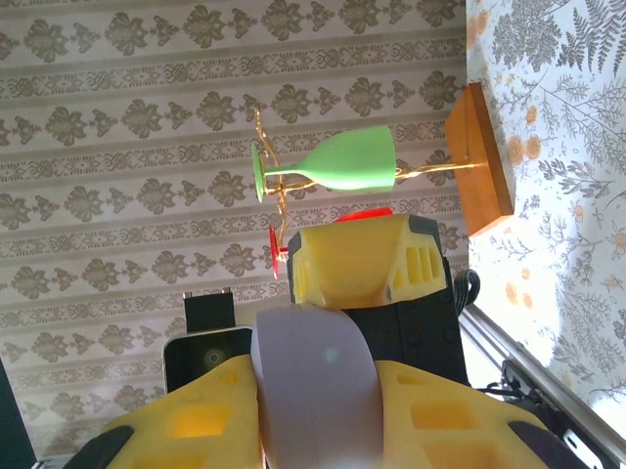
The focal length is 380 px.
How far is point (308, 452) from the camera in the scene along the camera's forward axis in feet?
0.25

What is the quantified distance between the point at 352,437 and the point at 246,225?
2.226 feet

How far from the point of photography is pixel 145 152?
0.70 meters

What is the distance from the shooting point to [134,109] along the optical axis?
682mm

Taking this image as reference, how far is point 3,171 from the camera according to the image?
0.69 metres

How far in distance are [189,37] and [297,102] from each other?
0.22 meters

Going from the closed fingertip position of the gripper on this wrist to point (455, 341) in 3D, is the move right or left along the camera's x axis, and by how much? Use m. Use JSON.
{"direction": "right", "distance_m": 0.057}

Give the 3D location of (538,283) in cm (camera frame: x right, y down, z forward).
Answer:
(28.2, 6.3, 48.1)

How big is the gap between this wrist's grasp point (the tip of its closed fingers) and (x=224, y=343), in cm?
8.3

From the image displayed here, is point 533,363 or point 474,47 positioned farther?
point 474,47

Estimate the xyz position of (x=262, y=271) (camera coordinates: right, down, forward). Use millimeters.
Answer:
(-106, 74, 761)

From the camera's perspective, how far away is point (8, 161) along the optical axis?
0.69 metres

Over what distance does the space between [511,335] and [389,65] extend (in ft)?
1.63

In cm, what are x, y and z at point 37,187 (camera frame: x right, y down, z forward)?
(-51.7, -8.7, 70.1)

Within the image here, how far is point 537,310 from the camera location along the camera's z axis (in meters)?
0.49

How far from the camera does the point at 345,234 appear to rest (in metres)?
0.11

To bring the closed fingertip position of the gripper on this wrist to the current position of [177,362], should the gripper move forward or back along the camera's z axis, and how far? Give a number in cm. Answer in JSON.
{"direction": "forward", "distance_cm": 6.6}

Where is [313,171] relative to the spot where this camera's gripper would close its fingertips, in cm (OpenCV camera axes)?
(-0.4, -11.3, 37.8)

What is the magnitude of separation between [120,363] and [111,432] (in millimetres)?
856

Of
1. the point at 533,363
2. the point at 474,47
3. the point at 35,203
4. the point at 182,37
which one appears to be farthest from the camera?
the point at 35,203

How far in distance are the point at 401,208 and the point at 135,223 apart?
0.51m

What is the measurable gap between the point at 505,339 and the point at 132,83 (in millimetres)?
755

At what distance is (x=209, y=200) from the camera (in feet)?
2.38

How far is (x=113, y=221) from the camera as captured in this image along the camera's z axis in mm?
724

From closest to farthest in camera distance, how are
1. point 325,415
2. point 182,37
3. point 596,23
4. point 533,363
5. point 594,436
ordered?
point 325,415 < point 596,23 < point 594,436 < point 533,363 < point 182,37

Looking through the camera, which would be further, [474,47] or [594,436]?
[474,47]

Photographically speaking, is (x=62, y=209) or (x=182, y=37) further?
(x=62, y=209)
